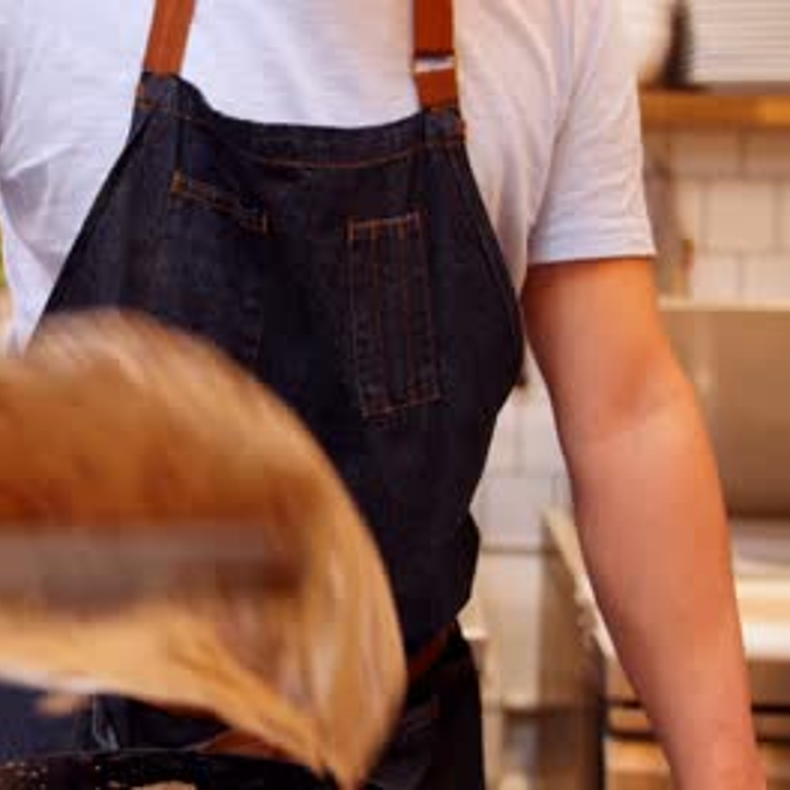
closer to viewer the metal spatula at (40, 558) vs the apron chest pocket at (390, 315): metal spatula
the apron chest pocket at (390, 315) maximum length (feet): 0.5
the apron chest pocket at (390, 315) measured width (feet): 0.2
